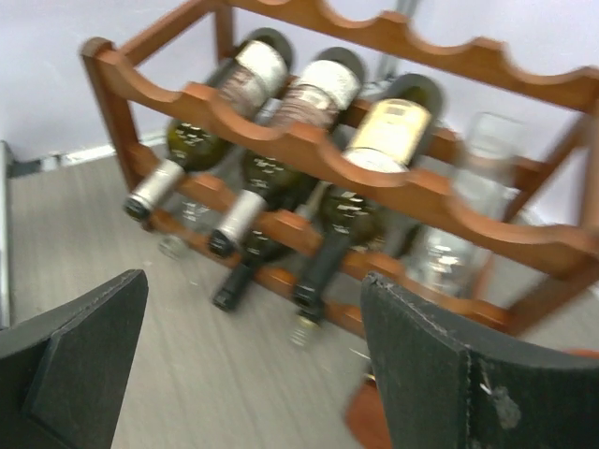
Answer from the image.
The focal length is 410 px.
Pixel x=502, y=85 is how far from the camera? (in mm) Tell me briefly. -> Measured from the camera, pixel x=502, y=85 is 417 millimeters away.
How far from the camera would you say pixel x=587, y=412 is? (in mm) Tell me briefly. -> Pixel x=587, y=412 has a depth from the camera of 54 millimeters.
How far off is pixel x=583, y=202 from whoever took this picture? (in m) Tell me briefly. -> The camera is separated from pixel x=583, y=202 by 0.317 meters.
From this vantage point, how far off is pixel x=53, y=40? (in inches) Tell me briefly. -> Pixel x=53, y=40 sits 21.4 inches from the camera.
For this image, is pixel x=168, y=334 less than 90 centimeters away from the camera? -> Yes
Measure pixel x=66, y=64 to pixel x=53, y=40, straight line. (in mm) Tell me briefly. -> The Euclidean distance from pixel x=66, y=64 to pixel x=53, y=40 measures 38 millimeters.
